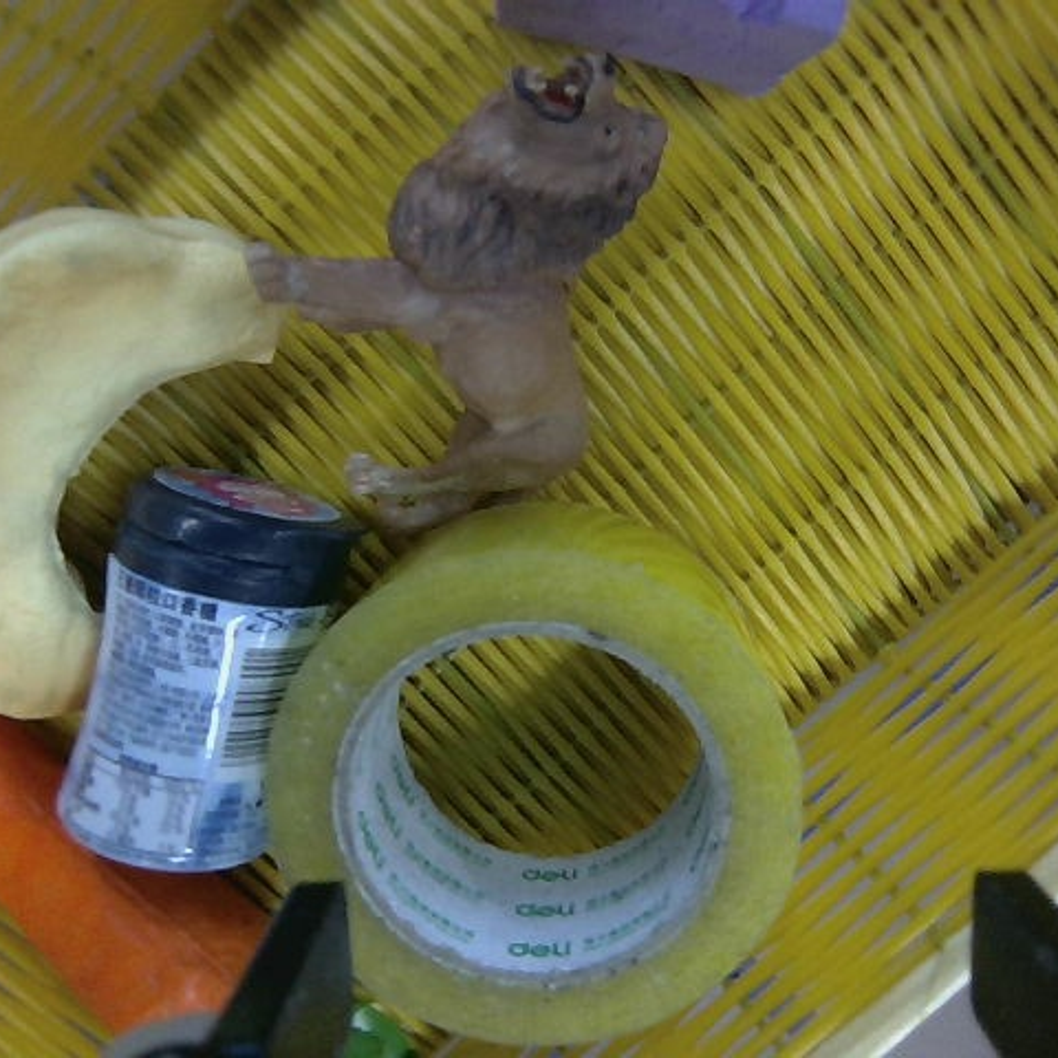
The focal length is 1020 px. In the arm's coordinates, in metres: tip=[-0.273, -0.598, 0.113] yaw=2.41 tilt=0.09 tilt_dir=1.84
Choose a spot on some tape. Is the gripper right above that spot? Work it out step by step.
Tape: pixel (532, 772)
Where the gripper would land: (596, 698)
Error right in the picture ≈ -0.017 m
Error up in the picture ≈ -0.020 m
Picture right, in the arm's axes = (cos(yaw), sin(yaw)) = (cos(2.41), sin(2.41)) = (-0.744, 0.668)
Picture up, in the arm's axes = (-sin(yaw), cos(yaw)) = (-0.668, -0.744)
Move = error right × picture right + error up × picture up = -0.017 × (-0.744, 0.668) + (-0.020) × (-0.668, -0.744) = (0.026, 0.004) m
Goal = tip + move = (-0.273, -0.598) + (0.026, 0.004) = (-0.247, -0.594) m
Length of the move = √(0.026² + 0.004²) = 0.026 m
Lined up (within 0.02 m)? 0.026 ≥ 0.02, so no
